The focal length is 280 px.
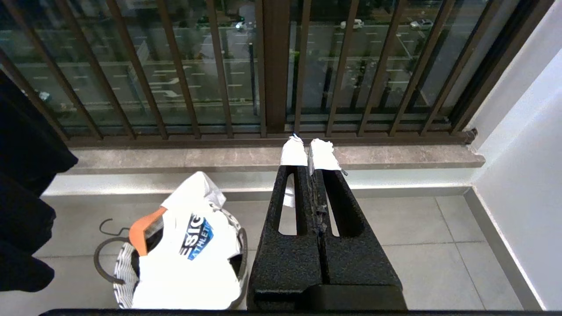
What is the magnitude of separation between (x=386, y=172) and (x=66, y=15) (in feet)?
3.894

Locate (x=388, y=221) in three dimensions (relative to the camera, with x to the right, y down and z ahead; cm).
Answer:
(45.4, 28.4, 123.5)

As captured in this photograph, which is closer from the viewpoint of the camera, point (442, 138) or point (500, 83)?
point (500, 83)

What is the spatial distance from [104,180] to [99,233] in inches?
8.95

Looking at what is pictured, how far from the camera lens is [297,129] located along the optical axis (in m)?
1.096

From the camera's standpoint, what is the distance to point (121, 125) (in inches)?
42.81

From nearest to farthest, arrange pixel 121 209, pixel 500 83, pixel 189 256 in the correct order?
pixel 189 256 → pixel 500 83 → pixel 121 209

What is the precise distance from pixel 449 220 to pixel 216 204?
1.003 meters

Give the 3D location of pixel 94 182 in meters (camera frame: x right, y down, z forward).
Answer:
(-0.792, 0.111, 1.183)

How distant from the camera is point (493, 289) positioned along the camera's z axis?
1070 mm

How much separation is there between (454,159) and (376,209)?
1.227 feet

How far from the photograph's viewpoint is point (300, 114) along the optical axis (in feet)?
3.410

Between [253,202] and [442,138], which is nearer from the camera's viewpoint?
[442,138]

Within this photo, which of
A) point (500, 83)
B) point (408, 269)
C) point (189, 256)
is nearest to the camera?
point (189, 256)

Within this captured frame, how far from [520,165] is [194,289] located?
1.161m

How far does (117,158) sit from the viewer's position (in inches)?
43.24

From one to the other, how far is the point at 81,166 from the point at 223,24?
0.769 metres

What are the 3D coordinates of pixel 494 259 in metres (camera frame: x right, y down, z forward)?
(0.850, 0.420, 1.140)

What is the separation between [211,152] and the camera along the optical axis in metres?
1.122

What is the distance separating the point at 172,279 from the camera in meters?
0.751

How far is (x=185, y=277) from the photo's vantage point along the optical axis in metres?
0.751

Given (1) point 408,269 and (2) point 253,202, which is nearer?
(1) point 408,269

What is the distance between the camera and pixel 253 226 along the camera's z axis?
1216mm
